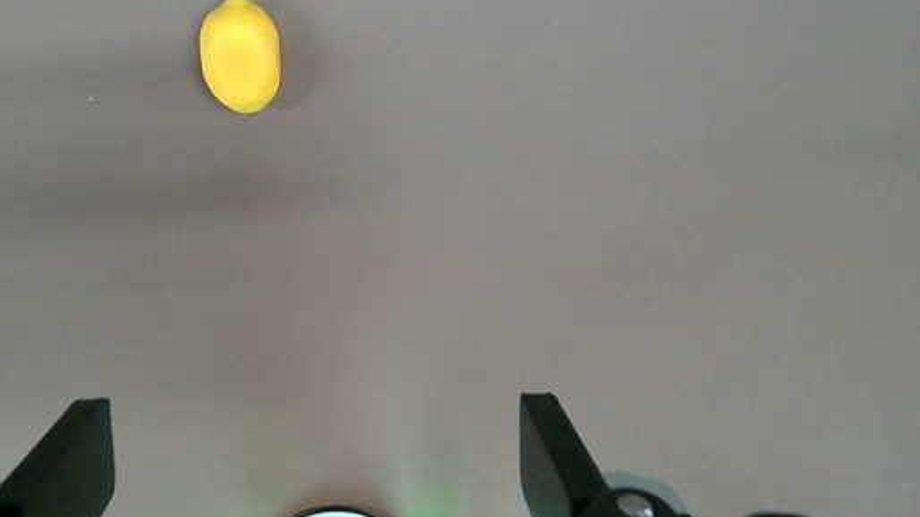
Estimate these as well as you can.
Getting the TCP in line with the yellow lemon takes 7.6 cm left and 9.0 cm up.
The gripper's remaining advance to be level with the yellow lemon is 36.1 cm.
